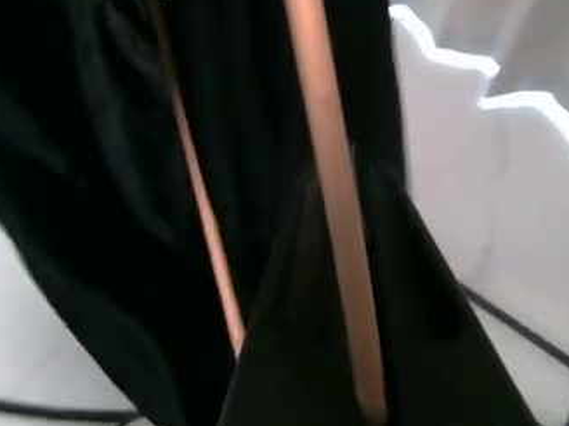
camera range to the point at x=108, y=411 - 1038 mm.
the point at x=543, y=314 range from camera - 1115 mm.
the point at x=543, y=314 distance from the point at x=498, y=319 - 94 mm.
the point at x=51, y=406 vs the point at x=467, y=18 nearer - The point at x=51, y=406.
